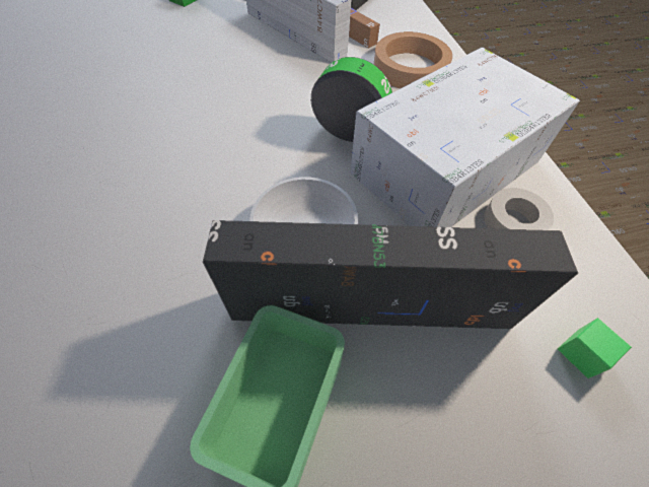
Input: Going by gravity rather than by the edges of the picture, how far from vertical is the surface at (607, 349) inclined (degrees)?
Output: 90°.
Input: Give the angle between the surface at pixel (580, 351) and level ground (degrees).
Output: 90°.
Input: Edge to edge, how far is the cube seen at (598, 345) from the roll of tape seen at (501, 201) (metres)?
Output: 0.085 m.
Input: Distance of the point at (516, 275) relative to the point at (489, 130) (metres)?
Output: 0.152 m.
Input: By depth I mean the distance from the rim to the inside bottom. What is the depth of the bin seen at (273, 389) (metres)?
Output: 0.039 m.
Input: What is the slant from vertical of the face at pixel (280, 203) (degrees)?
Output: 45°.
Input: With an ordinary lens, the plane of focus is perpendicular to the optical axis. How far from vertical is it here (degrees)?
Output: 56°.
